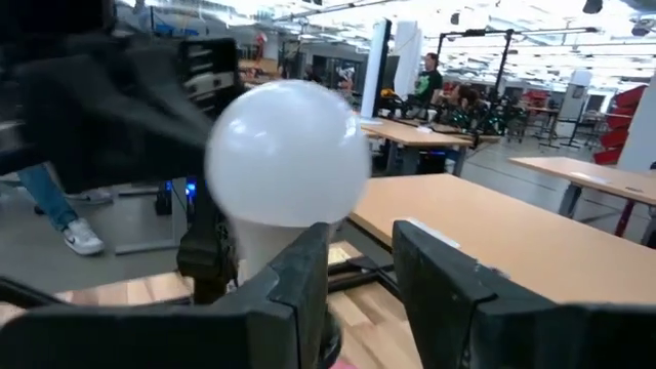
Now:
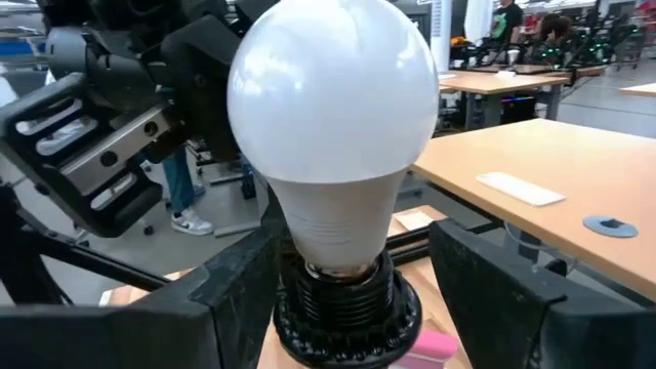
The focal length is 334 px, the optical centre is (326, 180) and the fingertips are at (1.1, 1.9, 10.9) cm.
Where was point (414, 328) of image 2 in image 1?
[335, 351]
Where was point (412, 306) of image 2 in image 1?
[334, 333]
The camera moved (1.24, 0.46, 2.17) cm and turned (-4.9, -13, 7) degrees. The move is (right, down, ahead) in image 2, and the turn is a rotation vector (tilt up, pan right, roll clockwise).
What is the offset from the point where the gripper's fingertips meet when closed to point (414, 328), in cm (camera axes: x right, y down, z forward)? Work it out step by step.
In image 1: (335, 351)
Lens distortion: small
Corrected for the turn = (335, 351) rotated by (4.9, 13, -7) degrees = (430, 315)
Disparity in x = 430 - 414 = 16 px
Pixels from centre = 430 - 326 = 104 px
Depth = (focal length × move right - pixels from centre × move ahead) / disparity = (334 × 1.24 - 104 × 2.17) / 16 = (414.16 - 225.68) / 16 = 188.48 / 16 = 11.8 cm
Right of the camera = (x - centre x) × depth / focal length = (414 - 326) × 11.8 / 334 = 3.1 cm
Down from the camera = (y - centre y) × depth / focal length = (328 - 180) × 11.8 / 334 = 5.2 cm
From the fingertips = (right, down, depth) - fingertips = (3.1, 5.2, 11.8) - (1.1, 1.9, 10.9) = (2.0, 3.3, 0.9) cm
Between the fingers? no
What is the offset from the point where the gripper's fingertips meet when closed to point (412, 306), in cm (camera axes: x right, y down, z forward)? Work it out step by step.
In image 1: (334, 333)
Lens distortion: small
Corrected for the turn = (334, 333) rotated by (4.9, 13, -7) degrees = (427, 298)
Disparity in x = 427 - 412 = 15 px
Pixels from centre = 427 - 326 = 101 px
Depth = (focal length × move right - pixels from centre × move ahead) / disparity = (334 × 1.24 - 101 × 2.17) / 15 = (414.16 - 219.17) / 15 = 194.99 / 15 = 13.0 cm
Right of the camera = (x - centre x) × depth / focal length = (412 - 326) × 13.0 / 334 = 3.3 cm
Down from the camera = (y - centre y) × depth / focal length = (306 - 180) × 13.0 / 334 = 4.9 cm
From the fingertips = (right, down, depth) - fingertips = (3.3, 4.9, 13.0) - (1.1, 1.9, 10.9) = (2.2, 3.0, 2.1) cm
Between the fingers? no
